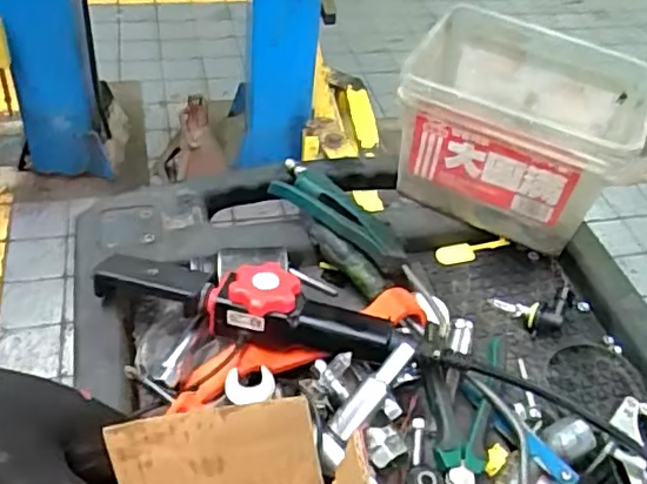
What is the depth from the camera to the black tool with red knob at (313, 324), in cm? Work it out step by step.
Opposite edges: (206, 294), (404, 336)
True size parallel to the image plane ≈ 14.9 cm
Size in pixels = sqrt((404 - 206)^2 + (336 - 294)^2) = 202 px
Focal length ≈ 680 px
Depth = focal length * true size / size in pixels = 680 * 14.9 / 202 = 50.2 cm
